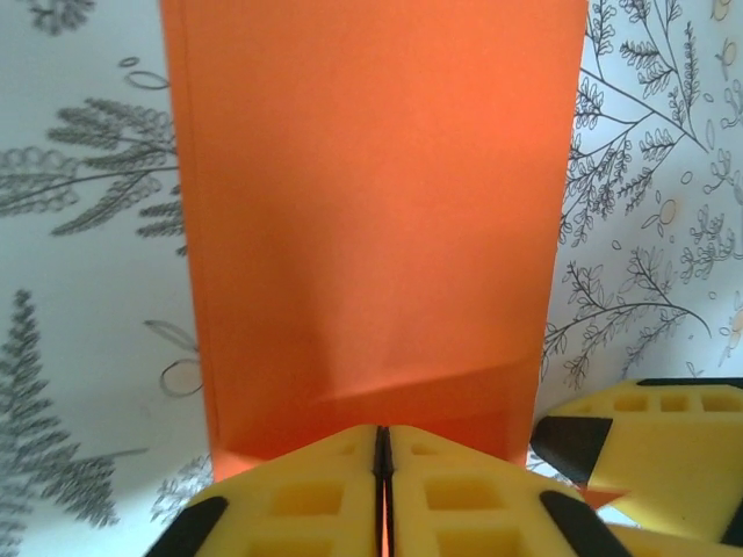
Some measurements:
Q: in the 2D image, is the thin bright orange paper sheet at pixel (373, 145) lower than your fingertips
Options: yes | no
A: no
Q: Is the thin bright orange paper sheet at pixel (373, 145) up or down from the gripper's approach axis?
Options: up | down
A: up
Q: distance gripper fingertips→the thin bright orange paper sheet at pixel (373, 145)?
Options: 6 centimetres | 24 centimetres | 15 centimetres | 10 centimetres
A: 6 centimetres
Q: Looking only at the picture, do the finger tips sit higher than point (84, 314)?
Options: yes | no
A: no
